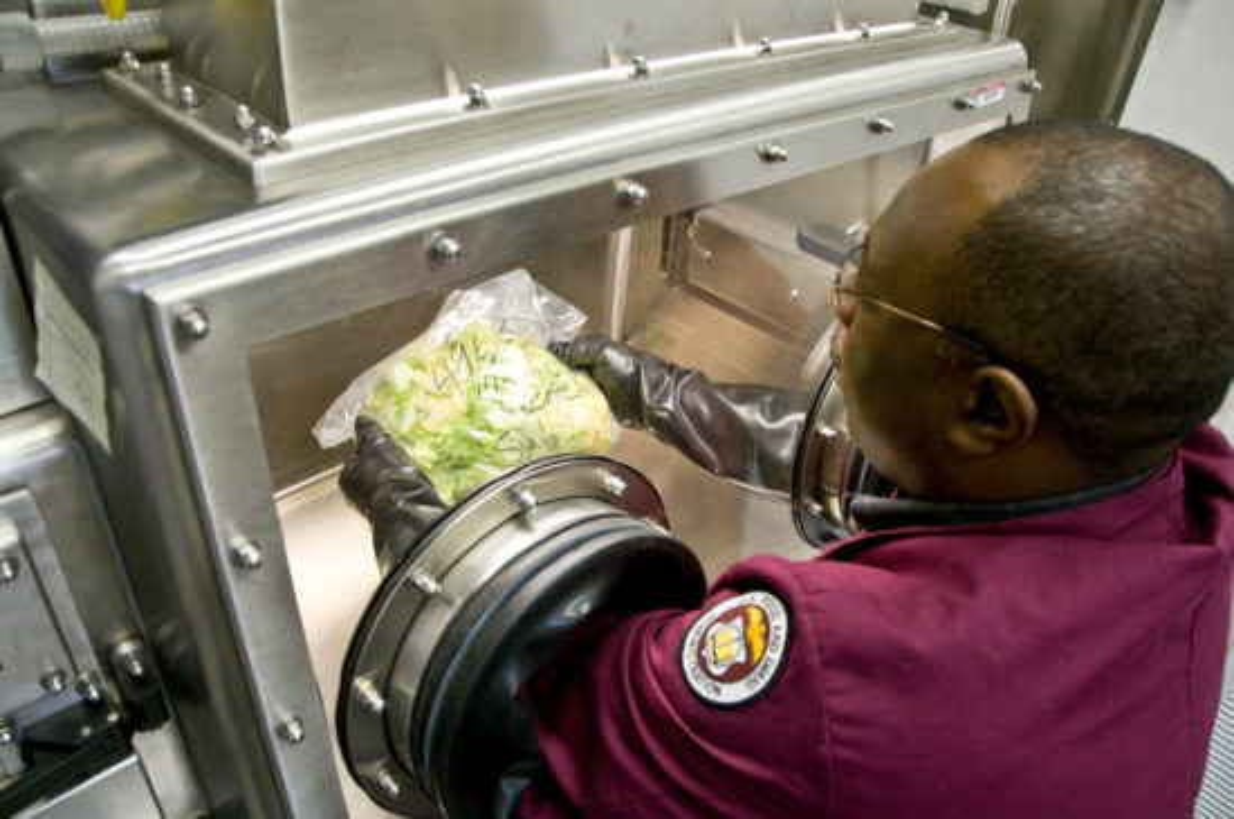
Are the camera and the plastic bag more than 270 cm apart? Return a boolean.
False

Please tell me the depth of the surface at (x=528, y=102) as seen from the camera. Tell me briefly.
Roughly 87.8 cm from the viewpoint.

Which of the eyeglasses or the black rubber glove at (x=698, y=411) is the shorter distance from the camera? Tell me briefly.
the eyeglasses

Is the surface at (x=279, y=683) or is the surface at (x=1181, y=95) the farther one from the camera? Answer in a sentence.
The surface at (x=1181, y=95) lies farther out.

